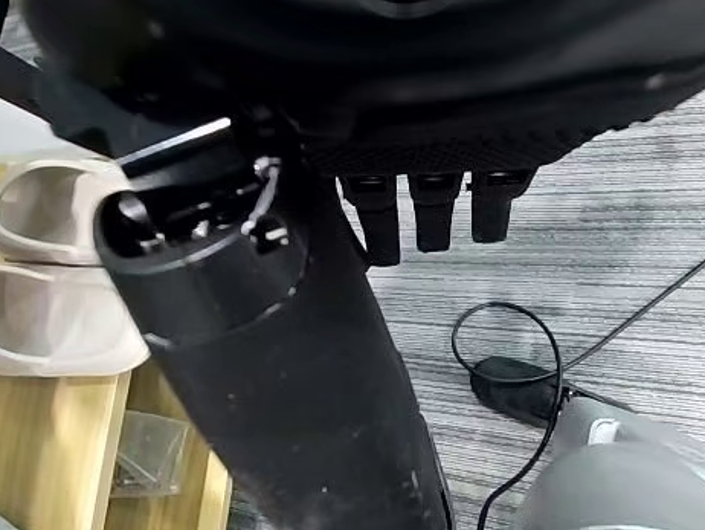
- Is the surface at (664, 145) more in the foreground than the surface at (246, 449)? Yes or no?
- no
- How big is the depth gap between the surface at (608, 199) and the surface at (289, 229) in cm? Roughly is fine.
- 49 centimeters
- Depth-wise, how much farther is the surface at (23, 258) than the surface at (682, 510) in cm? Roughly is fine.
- 29 centimeters
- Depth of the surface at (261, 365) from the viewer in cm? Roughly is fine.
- 7 centimeters
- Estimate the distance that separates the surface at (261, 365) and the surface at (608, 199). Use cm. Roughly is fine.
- 60 centimeters
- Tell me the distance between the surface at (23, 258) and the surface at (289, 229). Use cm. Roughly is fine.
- 45 centimeters
